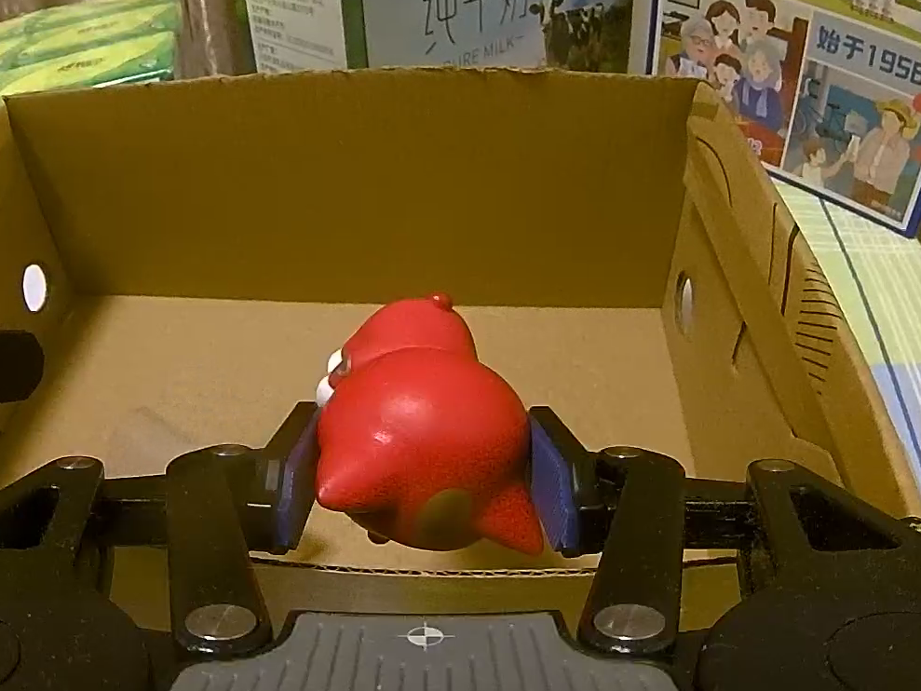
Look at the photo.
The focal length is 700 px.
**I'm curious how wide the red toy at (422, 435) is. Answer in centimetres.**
3.8 centimetres

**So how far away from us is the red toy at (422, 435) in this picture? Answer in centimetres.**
11.7 centimetres

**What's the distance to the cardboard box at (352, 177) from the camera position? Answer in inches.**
12.2 inches

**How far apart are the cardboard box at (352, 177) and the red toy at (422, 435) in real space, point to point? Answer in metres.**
0.206 metres

